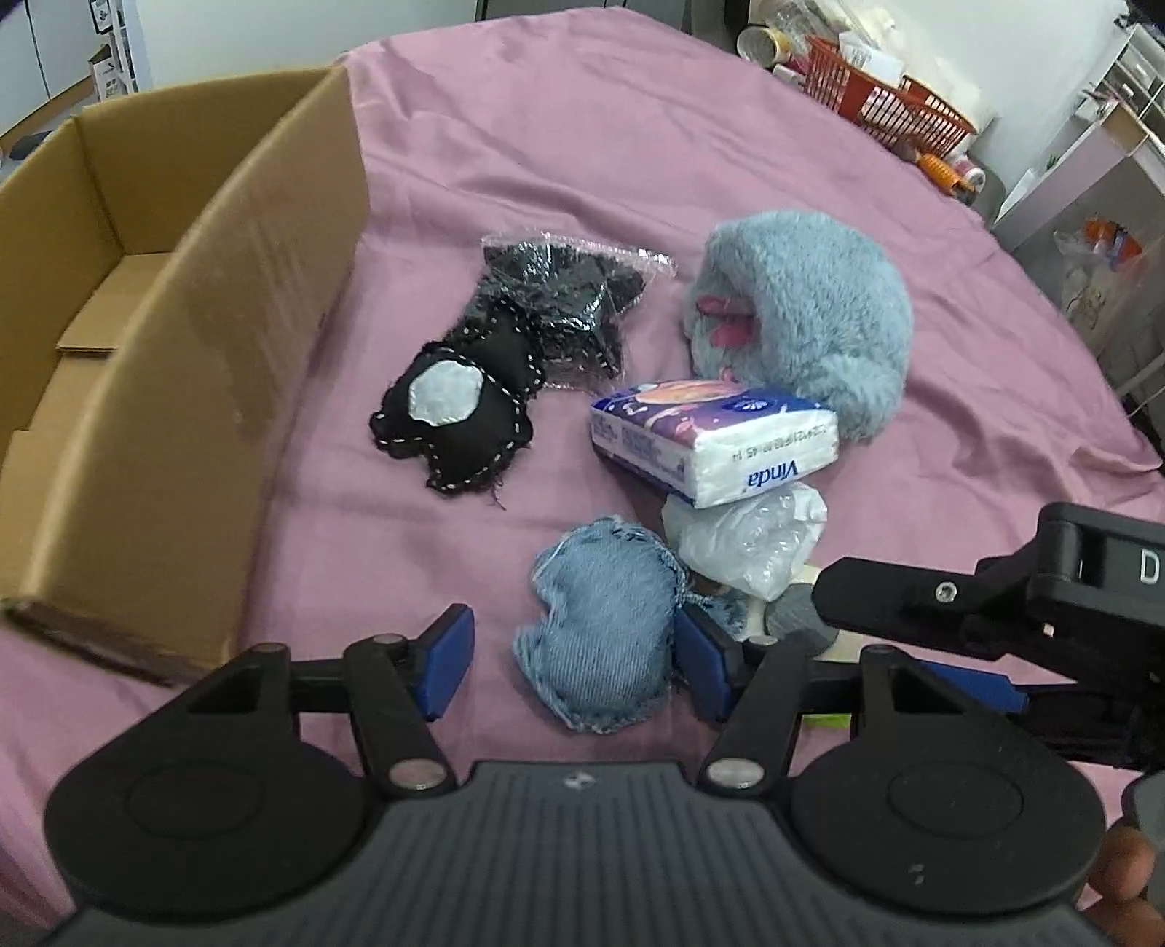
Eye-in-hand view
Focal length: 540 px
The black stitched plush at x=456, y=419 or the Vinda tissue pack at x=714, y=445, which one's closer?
the Vinda tissue pack
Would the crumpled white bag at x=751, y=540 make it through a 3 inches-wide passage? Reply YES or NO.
YES
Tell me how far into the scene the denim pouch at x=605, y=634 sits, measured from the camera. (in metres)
~0.14 metres
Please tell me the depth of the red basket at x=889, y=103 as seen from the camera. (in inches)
~14 inches
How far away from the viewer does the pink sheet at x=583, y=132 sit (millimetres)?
~278 millimetres
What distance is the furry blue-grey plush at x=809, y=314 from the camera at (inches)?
~6 inches
